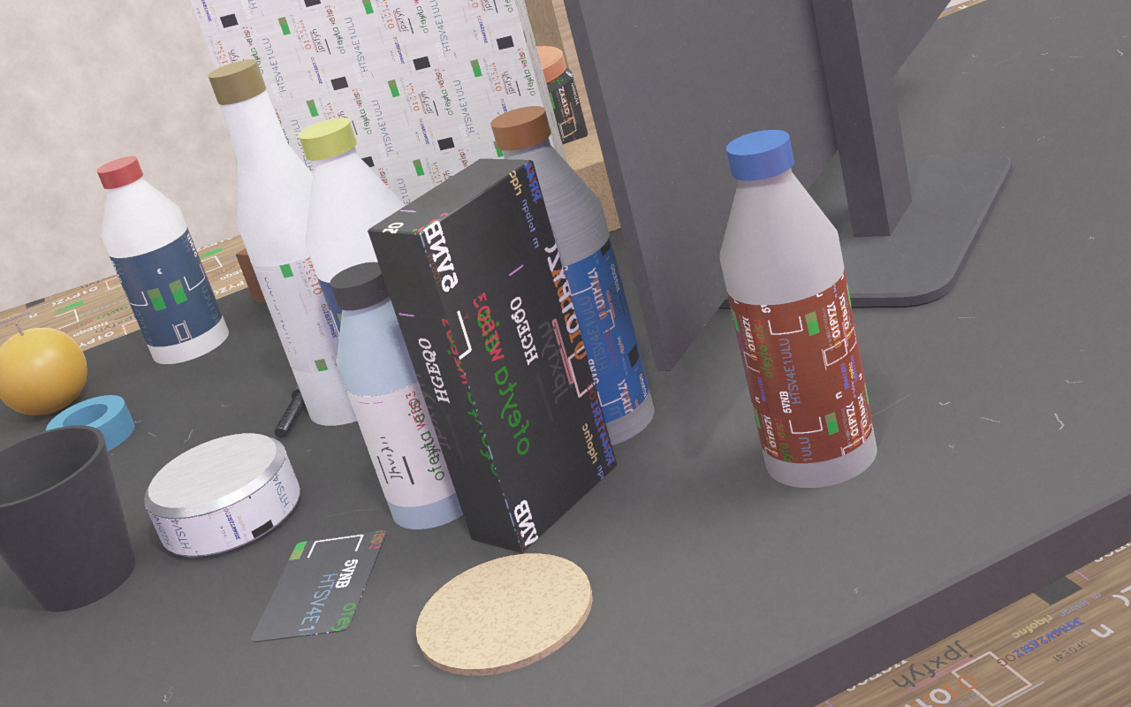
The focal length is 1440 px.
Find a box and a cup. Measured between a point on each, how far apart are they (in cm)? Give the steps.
Box: pixel (496, 349), depth ~ 71.3 cm
Cup: pixel (64, 520), depth ~ 77.8 cm
Offset in the image plane ~ 25.3 cm
Depth offset = 77.8 - 71.3 = 6.5 cm
Distance = sqrt(offset in the image plane**2 + depth offset**2) = sqrt(25.3**2 + 6.5**2) = 26.1 cm
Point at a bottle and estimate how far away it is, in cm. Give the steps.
Pixel: (158, 266)
Edges: (114, 160), (196, 357)
Size in the image = sqrt((196 - 114)**2 + (357 - 160)**2) = 213 px
True size ~ 15.6 cm
Depth = focal length * true size / size in the image = 1440 * 15.6 / 213 = 105.5 cm
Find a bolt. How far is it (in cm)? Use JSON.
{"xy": [290, 414], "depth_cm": 94.0}
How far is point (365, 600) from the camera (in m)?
0.74
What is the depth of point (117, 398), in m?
1.01
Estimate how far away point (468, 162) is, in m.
0.94
